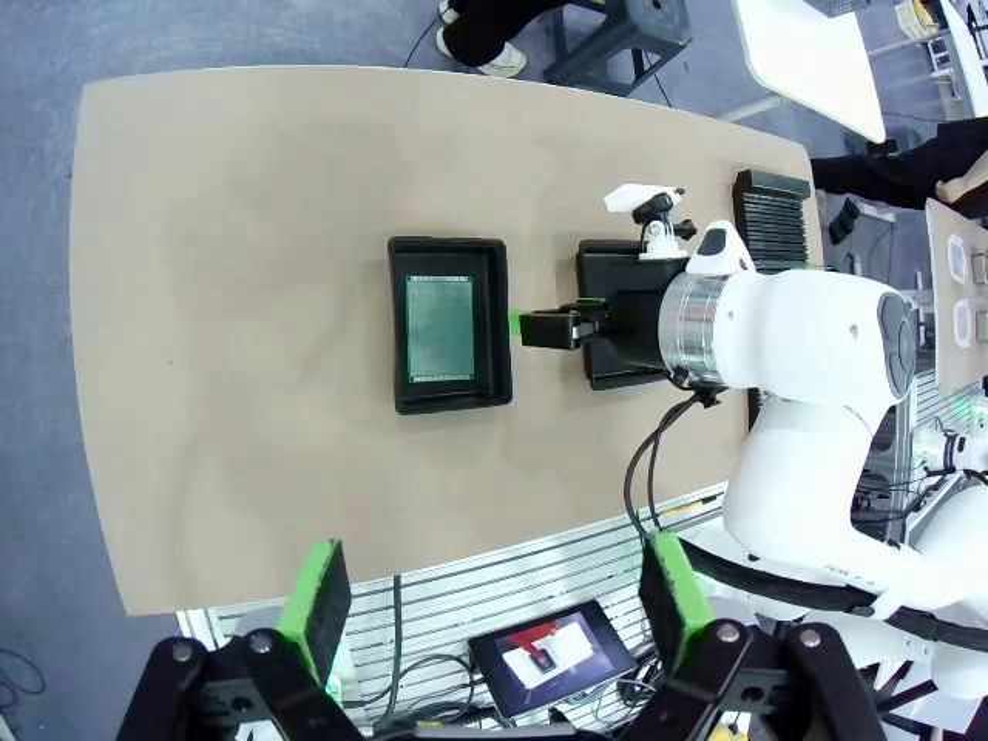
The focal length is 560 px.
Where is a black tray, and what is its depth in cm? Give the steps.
Position in the image: (454, 274)
Edge pixels: (446, 237), (453, 409)
Size in the image = sqrt((453 - 446)**2 + (409 - 237)**2) = 172 px
Physical size ~ 19.1 cm
Distance from the camera = focal length * physical size / size in the image = 560 * 19.1 / 172 = 62.2 cm
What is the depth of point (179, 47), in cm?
115.4
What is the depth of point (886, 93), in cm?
272.9
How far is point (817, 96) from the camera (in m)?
0.951
